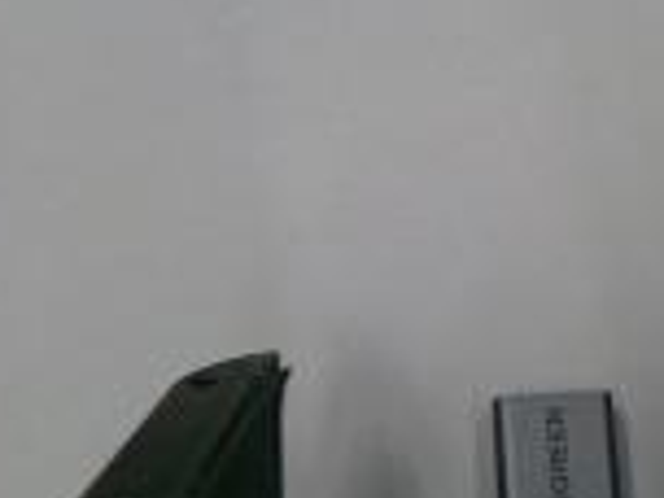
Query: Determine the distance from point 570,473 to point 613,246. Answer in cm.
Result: about 3.3 cm
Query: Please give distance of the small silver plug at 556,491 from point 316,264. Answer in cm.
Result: about 4.5 cm
